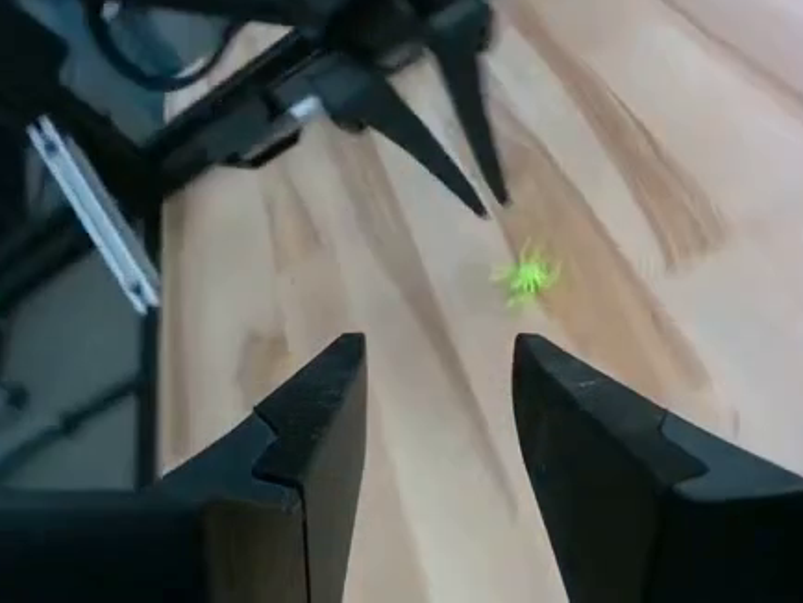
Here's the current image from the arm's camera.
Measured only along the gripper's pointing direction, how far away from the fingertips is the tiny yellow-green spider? ~17.4 centimetres
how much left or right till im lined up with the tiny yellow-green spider Right: 5.3 centimetres
